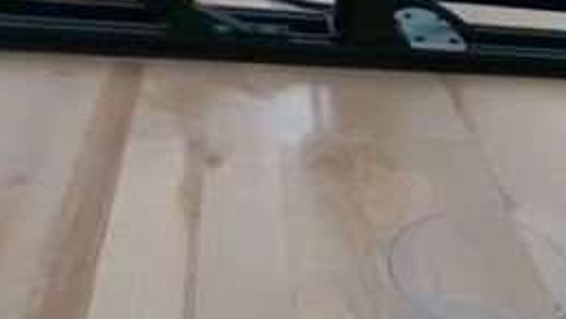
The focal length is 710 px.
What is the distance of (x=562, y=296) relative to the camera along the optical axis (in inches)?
9.81

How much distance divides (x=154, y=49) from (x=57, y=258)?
9.87 inches

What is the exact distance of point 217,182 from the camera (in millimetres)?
444

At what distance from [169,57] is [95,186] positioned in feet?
0.608

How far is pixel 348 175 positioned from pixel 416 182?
4.4 cm

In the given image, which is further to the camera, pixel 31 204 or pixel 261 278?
pixel 31 204

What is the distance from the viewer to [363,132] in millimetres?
507

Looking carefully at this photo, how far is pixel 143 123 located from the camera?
50.4 centimetres

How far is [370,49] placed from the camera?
1.966 feet

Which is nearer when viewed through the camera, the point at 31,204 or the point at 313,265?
the point at 313,265

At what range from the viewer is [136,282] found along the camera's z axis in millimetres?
365

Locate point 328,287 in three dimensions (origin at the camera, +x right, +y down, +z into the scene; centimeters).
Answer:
(2.4, 6.6, 36.4)

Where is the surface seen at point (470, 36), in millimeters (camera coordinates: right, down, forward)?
(167, -110, 620)

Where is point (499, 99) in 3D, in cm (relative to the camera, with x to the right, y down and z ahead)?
(17.7, -5.1, 56.6)

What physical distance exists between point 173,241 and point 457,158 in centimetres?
20.2

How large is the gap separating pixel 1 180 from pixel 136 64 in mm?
174

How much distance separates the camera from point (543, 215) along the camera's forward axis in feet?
1.391

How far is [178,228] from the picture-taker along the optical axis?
1.326ft

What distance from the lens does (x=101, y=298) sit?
1.166ft

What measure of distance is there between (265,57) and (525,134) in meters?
0.218
